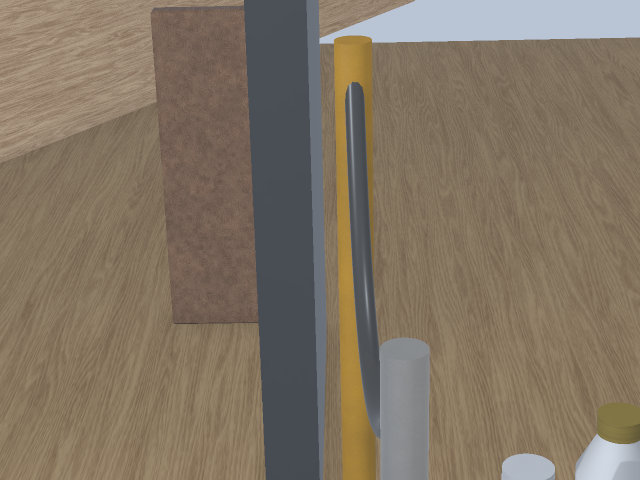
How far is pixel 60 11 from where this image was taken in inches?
156.33

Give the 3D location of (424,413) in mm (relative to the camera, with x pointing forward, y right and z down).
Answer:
(432, 34, 57)

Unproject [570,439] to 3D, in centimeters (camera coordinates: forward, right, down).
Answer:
(237.2, 45.1, 35.9)

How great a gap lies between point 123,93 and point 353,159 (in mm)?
3724

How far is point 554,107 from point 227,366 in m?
1.99

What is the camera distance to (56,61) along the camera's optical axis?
3997mm

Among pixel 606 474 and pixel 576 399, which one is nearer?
pixel 606 474

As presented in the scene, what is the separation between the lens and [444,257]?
10.342 ft

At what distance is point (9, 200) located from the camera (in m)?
3.59

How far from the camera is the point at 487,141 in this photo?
396.1cm

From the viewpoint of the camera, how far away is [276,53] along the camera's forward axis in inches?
70.60

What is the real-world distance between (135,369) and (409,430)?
2.27m

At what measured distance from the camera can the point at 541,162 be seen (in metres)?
3.77

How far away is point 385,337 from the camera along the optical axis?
9.077 feet

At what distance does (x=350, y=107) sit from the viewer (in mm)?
645

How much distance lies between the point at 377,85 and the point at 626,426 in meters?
3.79

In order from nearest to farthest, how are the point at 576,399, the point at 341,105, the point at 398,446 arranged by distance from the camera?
1. the point at 398,446
2. the point at 341,105
3. the point at 576,399

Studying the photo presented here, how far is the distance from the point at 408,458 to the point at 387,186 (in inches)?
125.76

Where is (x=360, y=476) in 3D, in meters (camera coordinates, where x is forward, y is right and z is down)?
(0.730, 0.022, 0.131)

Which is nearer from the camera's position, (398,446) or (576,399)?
(398,446)

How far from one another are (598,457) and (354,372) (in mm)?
215

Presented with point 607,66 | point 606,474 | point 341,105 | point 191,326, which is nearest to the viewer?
point 341,105

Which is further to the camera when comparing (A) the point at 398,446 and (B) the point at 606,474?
(B) the point at 606,474
